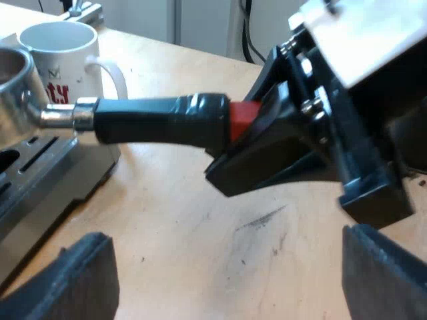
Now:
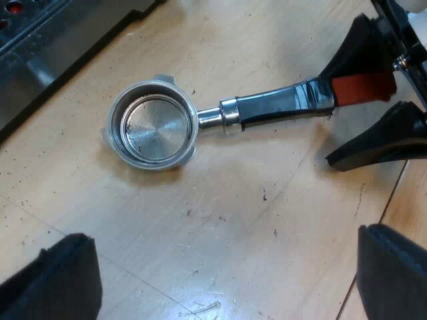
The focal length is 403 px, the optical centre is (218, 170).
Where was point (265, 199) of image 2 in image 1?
out of view
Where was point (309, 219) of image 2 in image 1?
out of view
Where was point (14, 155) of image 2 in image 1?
out of view
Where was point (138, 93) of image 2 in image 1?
hidden
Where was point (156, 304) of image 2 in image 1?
out of view
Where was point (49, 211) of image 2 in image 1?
out of view
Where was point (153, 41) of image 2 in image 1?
[97, 220]
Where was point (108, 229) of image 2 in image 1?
out of view
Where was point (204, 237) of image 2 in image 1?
out of view
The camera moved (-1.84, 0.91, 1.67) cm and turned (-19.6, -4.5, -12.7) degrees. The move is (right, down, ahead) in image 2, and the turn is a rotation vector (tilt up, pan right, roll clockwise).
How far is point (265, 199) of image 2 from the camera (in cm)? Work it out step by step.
In image 1: out of view, so can't triangulate
Estimated depth ~ 29.8 cm
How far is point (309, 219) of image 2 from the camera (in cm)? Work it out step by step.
In image 1: out of view, so can't triangulate
Estimated depth ~ 29.7 cm
